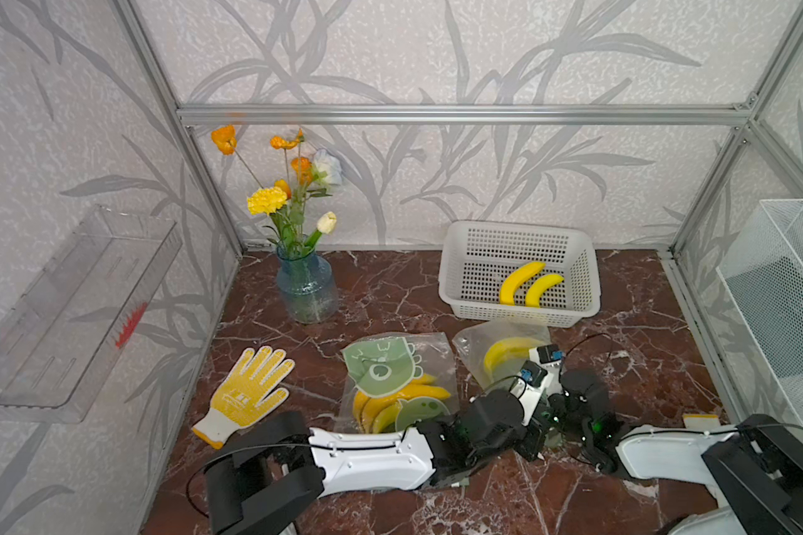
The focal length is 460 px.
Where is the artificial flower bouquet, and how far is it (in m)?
(284, 203), 0.881 m
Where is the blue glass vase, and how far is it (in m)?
(306, 286), 1.002 m
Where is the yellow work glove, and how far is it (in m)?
(251, 391), 0.958 m
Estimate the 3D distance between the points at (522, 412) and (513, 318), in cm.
42.8
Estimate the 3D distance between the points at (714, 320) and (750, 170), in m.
0.362
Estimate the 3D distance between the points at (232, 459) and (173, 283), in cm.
65.7
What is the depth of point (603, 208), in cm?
118.7
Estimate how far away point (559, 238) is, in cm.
114.2
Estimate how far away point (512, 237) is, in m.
1.150
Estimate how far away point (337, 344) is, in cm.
104.9
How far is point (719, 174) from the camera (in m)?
1.060
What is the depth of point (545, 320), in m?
1.032
